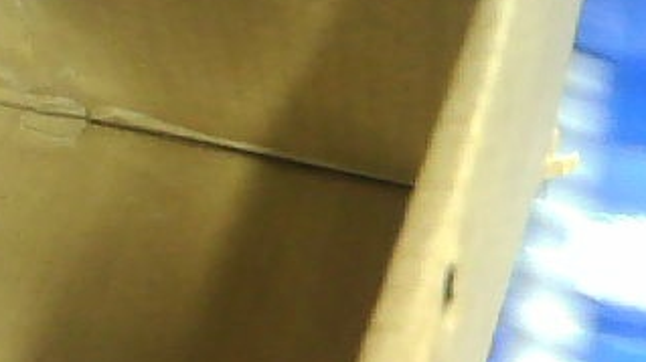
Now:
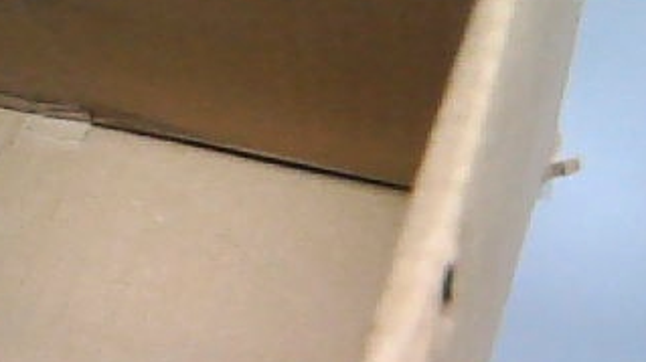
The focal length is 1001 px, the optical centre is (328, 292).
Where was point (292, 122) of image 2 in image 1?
[291, 119]
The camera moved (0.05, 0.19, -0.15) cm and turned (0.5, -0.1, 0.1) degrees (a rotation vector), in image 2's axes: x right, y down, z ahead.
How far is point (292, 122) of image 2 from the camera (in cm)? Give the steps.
Same point in image 1: (291, 119)
Lens distortion: small
Corrected for the turn = (291, 119) rotated by (-0.5, 0.1, -0.1) degrees = (293, 128)
Parallax in y = 128 - 122 = 6 px, too small to triangulate
Depth: about 31.4 cm
